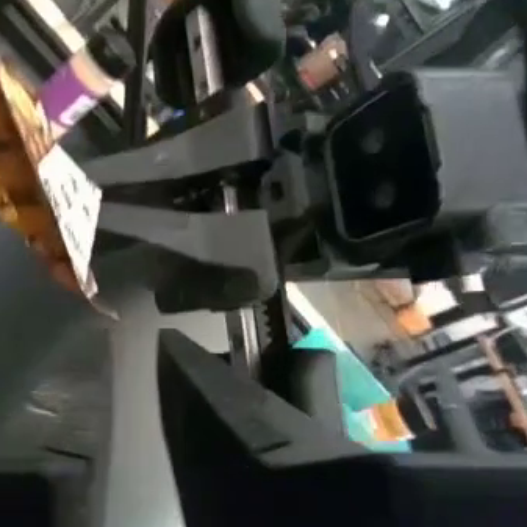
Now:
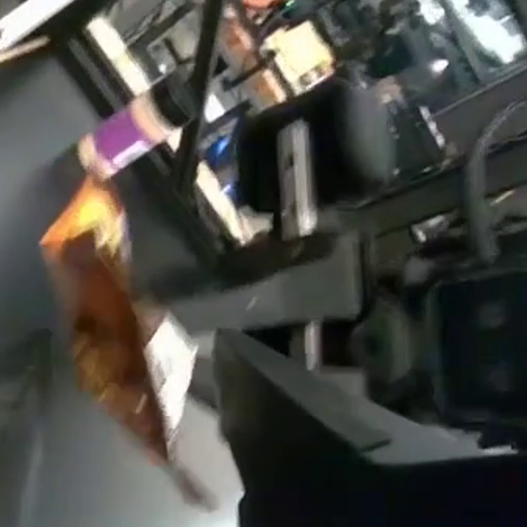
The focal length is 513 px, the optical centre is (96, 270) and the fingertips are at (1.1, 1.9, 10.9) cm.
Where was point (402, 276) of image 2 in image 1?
[302, 130]
